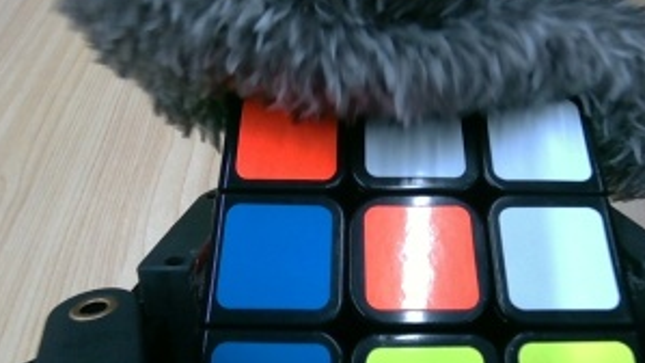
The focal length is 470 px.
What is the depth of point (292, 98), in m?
0.08
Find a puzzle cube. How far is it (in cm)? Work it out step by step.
Pixel: (421, 301)
Edge pixels: (208, 293), (624, 293)
Size in pixels = 624 - 208 = 416 px
True size ≈ 6.4 cm
Depth = focal length · true size / size in pixels = 470 · 6.4 / 416 = 7.2 cm
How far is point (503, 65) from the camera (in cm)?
7.4
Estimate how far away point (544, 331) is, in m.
0.07
